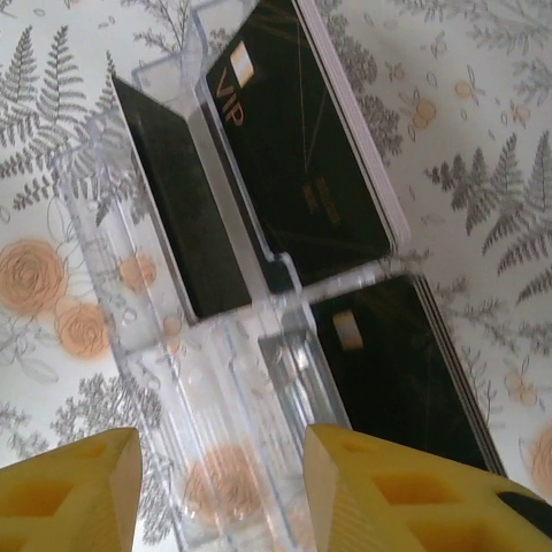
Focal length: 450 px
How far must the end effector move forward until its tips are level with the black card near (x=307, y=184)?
Approx. 6.5 cm.
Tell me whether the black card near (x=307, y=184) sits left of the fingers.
No.
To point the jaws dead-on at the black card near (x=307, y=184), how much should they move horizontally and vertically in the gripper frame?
Right by 2.7 cm, up by 3.9 cm.
